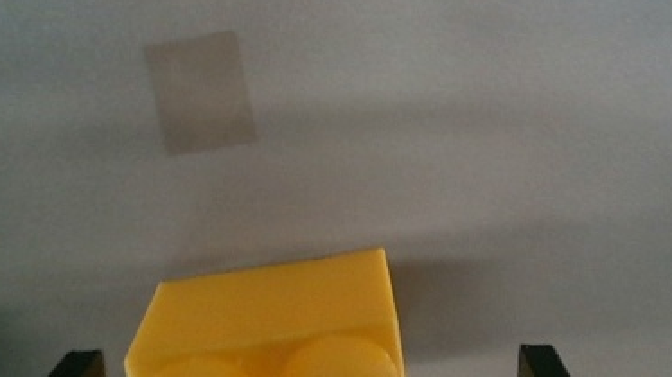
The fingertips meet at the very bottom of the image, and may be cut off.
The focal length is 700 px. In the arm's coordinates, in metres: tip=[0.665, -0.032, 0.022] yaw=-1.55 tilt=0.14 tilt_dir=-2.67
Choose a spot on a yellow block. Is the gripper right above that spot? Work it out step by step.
Yellow block: at (268, 367)
Where the gripper would land: (315, 360)
Error right in the picture ≈ -0.011 m
Error up in the picture ≈ 0.000 m
Picture right, in the arm's axes = (cos(yaw), sin(yaw)) = (cos(-1.55), sin(-1.55)) = (0.021, -1.000)
Picture up, in the arm's axes = (-sin(yaw), cos(yaw)) = (1.000, 0.021)
Move = error right × picture right + error up × picture up = -0.011 × (0.021, -1.000) + 0.000 × (1.000, 0.021) = (0.000, 0.011) m
Target = tip + move = (0.665, -0.032) + (0.000, 0.011) = (0.665, -0.021) m
Distance to move = √(0.000² + 0.011²) = 0.011 m
Lined up (within 0.02 m)? 0.011 < 0.02, so yes
